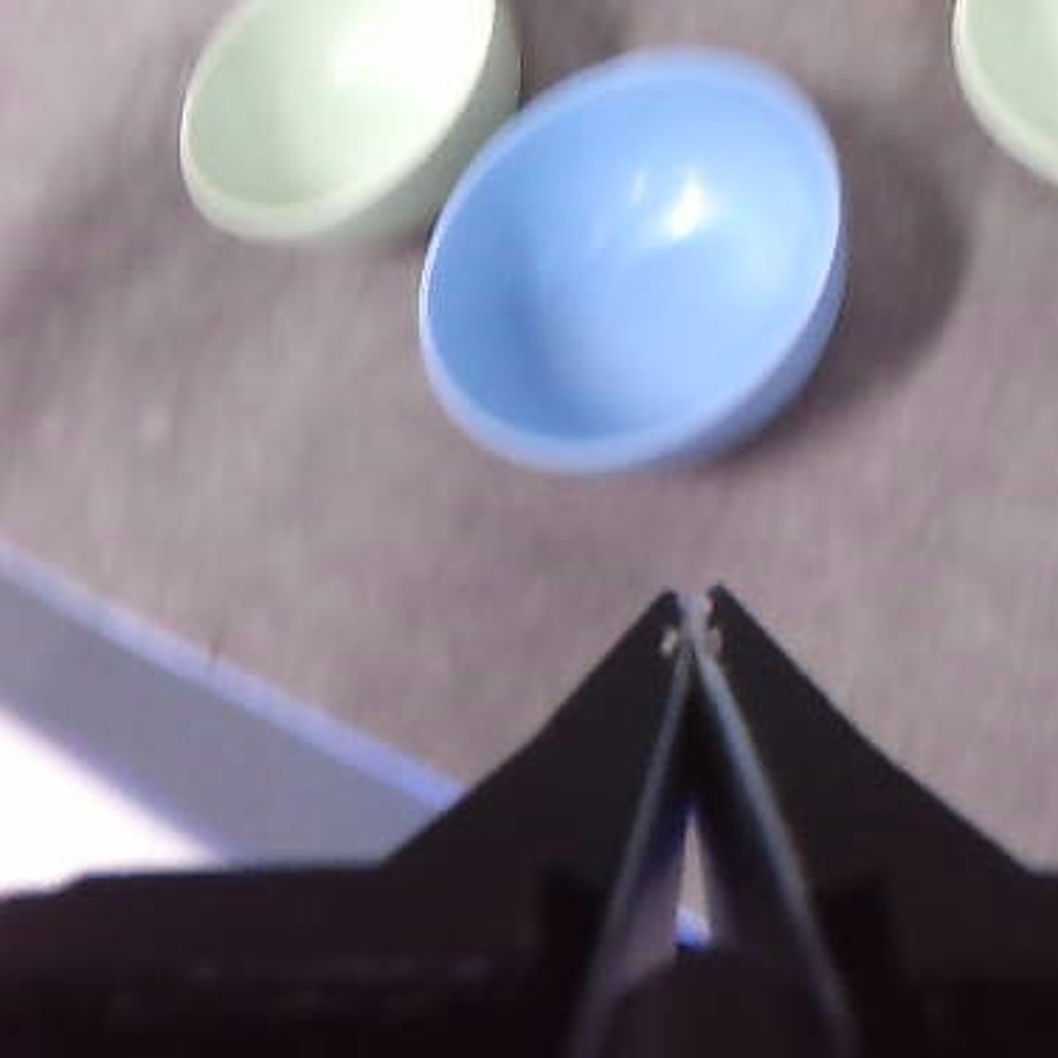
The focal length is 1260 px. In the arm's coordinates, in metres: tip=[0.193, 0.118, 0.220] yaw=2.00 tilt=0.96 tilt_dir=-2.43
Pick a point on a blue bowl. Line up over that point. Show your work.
Blue bowl: pixel (637, 254)
Where the gripper would land: (1011, 911)
Offset right in the image ≈ -0.099 m
Offset up in the image ≈ 0.209 m
Image right, in the arm's axes = (cos(yaw), sin(yaw)) = (cos(2.00), sin(2.00)) = (-0.416, 0.909)
Image up, in the arm's axes = (-sin(yaw), cos(yaw)) = (-0.909, -0.416)
Move = offset right · image right + offset up · image up = -0.099 · (-0.416, 0.909) + 0.209 · (-0.909, -0.416) = (-0.149, -0.177) m
Goal = tip + move = (0.193, 0.118) + (-0.149, -0.177) = (0.044, -0.059) m
Distance to move = √((-0.149)² + (-0.177)²) = 0.231 m
Lined up before the move (within 0.02 m)? 0.231 ≥ 0.02, so no
